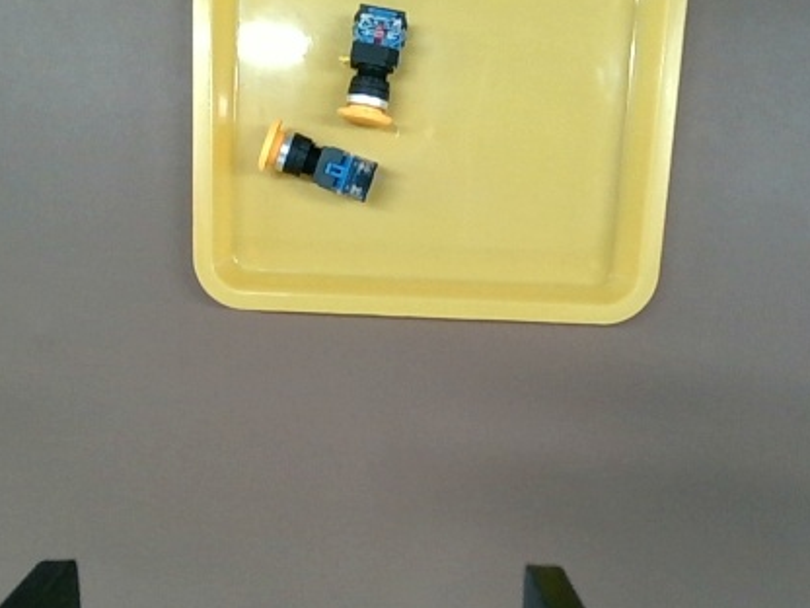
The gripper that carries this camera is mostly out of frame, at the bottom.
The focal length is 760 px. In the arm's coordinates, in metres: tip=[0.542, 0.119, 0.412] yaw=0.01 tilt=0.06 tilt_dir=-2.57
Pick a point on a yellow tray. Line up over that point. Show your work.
Yellow tray: at (516, 205)
Spot straight below the gripper: (367, 309)
Gap right in the picture ≈ 0.110 m
Gap up in the picture ≈ 0.074 m
Picture right, in the arm's axes = (cos(yaw), sin(yaw)) = (cos(0.01), sin(0.01)) = (1.000, 0.010)
Picture up, in the arm's axes = (-sin(yaw), cos(yaw)) = (-0.010, 1.000)
Move = gap right * picture right + gap up * picture up = 0.110 * (1.000, 0.010) + 0.074 * (-0.010, 1.000) = (0.109, 0.075) m
Target = tip + move = (0.542, 0.119) + (0.109, 0.075) = (0.651, 0.194) m
Length of the move = sqrt(0.109^2 + 0.075^2) = 0.132 m
Lined up already (within 0.02 m)? 0.132 >= 0.02, so no
